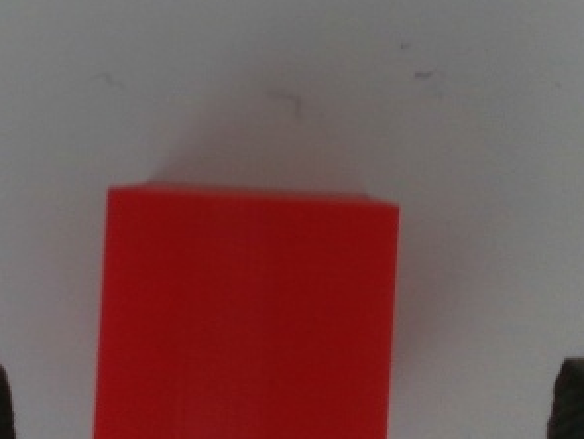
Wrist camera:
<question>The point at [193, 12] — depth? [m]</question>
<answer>0.201 m</answer>
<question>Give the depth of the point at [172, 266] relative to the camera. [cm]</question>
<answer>15.2 cm</answer>
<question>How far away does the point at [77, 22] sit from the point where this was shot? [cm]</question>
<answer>20.0 cm</answer>
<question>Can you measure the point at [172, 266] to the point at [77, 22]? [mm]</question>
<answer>77 mm</answer>
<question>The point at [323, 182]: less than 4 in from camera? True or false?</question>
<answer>false</answer>
